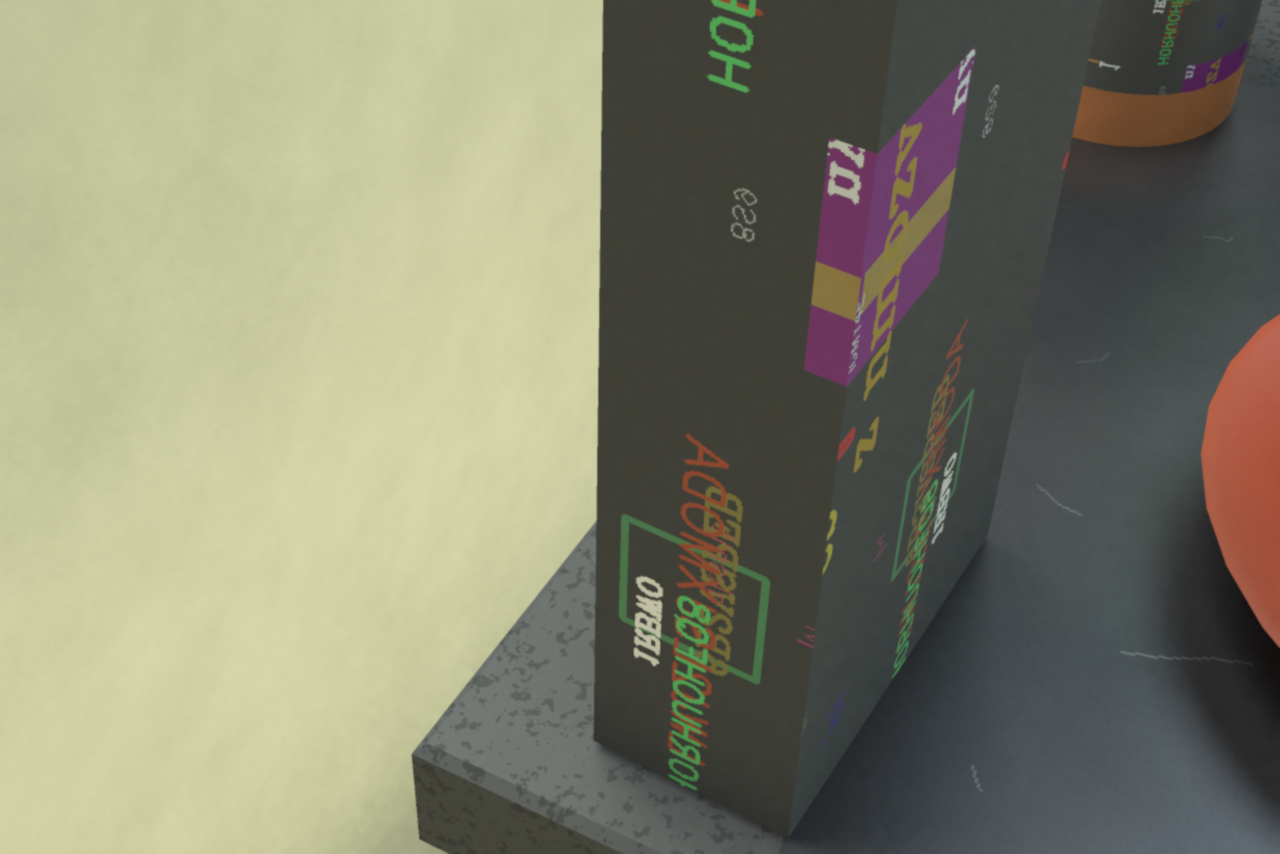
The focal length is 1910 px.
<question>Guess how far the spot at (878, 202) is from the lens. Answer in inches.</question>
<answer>~9.1in.</answer>
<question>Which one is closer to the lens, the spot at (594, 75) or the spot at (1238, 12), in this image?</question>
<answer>The spot at (1238, 12).</answer>
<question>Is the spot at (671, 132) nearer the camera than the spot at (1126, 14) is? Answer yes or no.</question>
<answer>Yes.</answer>
